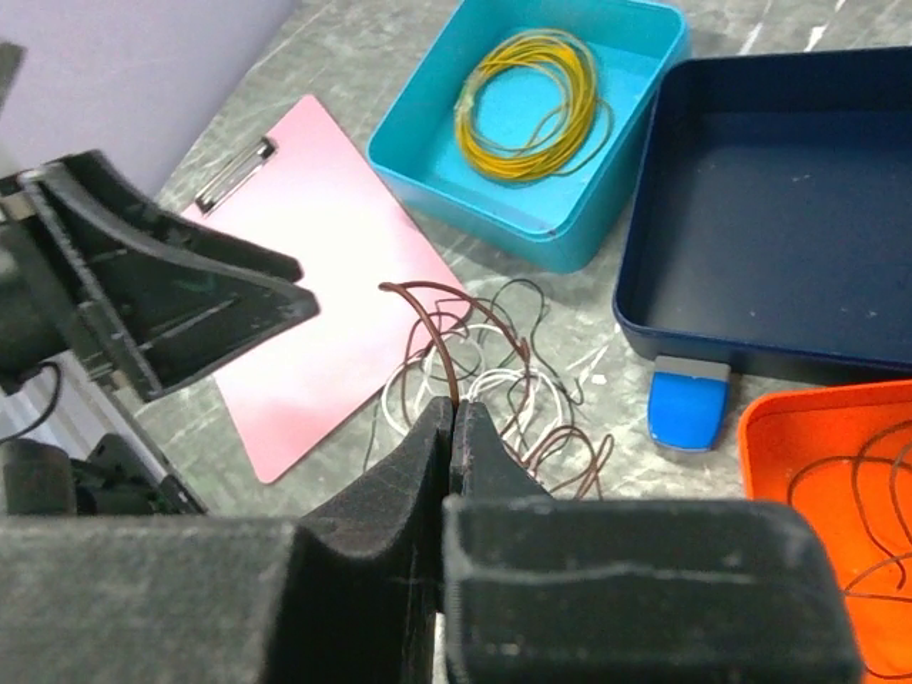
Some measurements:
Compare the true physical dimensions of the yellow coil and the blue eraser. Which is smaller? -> The blue eraser
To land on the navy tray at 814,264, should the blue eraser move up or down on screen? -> Up
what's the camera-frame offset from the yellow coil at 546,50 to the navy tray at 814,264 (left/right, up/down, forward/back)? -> Right by 151 millimetres, down by 184 millimetres, back by 116 millimetres
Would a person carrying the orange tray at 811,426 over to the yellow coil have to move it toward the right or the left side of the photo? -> Left
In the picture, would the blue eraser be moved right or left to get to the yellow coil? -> Left
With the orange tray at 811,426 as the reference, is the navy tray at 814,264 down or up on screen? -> Up
